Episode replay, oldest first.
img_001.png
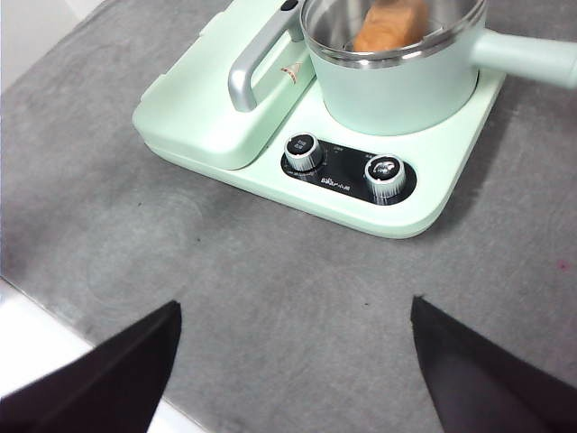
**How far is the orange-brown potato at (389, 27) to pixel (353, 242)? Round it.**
0.19 m

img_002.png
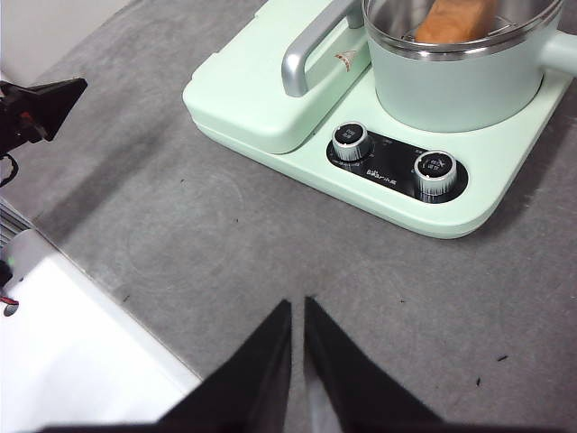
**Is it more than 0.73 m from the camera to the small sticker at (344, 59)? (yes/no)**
no

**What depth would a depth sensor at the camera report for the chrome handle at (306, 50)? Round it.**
0.38 m

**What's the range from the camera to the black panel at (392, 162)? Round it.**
0.37 m

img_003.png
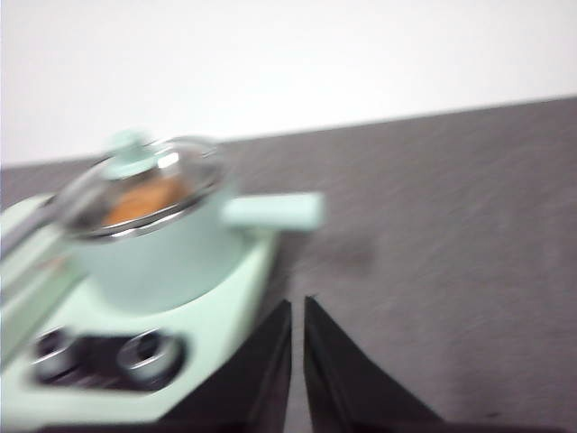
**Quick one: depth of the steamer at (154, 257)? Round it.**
0.32 m

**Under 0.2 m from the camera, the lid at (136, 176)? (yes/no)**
no

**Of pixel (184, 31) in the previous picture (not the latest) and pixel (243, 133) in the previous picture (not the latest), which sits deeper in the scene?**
pixel (184, 31) in the previous picture (not the latest)

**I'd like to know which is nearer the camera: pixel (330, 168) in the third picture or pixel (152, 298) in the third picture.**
pixel (152, 298) in the third picture

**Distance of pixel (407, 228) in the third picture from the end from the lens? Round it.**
0.34 m

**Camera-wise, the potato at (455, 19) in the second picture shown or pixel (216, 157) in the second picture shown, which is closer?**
the potato at (455, 19) in the second picture shown

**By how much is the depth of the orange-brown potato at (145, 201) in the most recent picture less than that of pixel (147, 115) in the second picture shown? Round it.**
0.25 m

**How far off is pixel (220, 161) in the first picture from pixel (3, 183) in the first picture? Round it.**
0.40 m

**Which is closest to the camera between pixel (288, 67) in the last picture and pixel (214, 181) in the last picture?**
pixel (214, 181) in the last picture

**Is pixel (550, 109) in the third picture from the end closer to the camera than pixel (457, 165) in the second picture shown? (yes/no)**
no

